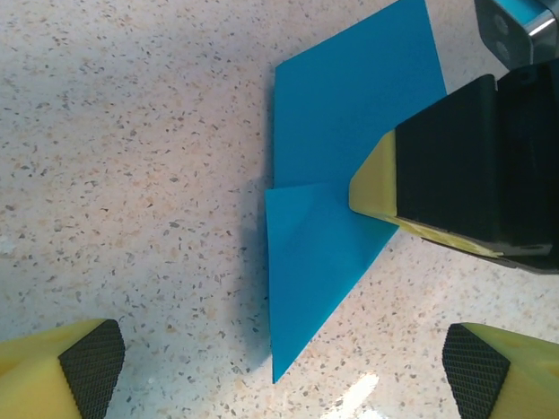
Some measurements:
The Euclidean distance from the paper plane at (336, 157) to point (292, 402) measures 5.1 in.
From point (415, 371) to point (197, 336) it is 5.1 in.
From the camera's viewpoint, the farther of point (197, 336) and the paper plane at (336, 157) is the paper plane at (336, 157).
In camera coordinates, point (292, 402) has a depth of 6.8 in.
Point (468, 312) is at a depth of 9.3 in.
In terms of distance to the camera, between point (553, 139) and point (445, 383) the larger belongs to point (445, 383).
